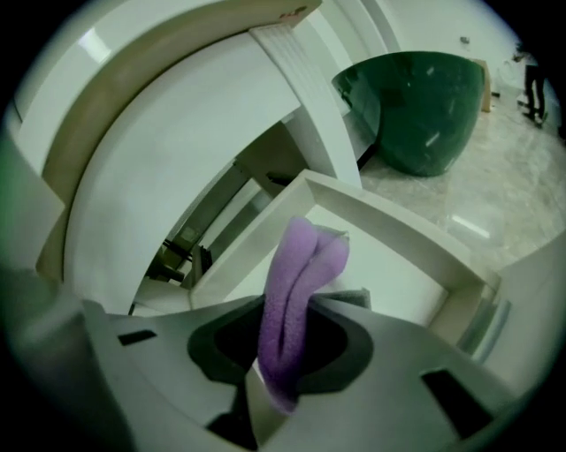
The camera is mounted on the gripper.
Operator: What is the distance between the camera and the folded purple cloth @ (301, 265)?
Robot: Around 99 millimetres.
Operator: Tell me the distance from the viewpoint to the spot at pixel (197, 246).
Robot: That's 327 millimetres.
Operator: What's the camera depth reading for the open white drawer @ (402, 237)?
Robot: I'd estimate 100 millimetres.
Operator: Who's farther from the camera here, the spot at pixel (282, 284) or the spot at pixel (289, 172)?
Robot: Probably the spot at pixel (289, 172).
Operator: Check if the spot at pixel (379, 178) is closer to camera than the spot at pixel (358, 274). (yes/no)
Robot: no
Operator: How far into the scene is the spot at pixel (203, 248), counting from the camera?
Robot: Depth: 335 millimetres.
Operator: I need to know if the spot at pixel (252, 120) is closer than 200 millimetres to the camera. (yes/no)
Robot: yes
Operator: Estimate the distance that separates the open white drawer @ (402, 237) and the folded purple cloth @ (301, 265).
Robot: About 98 millimetres.
